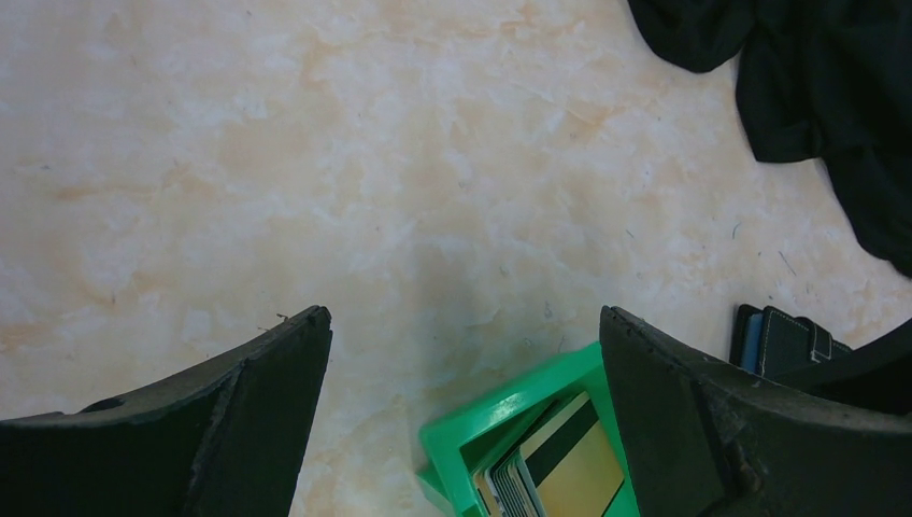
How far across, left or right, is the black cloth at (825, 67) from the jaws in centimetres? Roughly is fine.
right by 30cm
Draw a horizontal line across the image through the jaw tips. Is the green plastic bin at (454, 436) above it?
no
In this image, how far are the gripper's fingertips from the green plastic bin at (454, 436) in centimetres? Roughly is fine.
6cm
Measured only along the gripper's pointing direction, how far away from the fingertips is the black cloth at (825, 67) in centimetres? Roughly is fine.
29cm
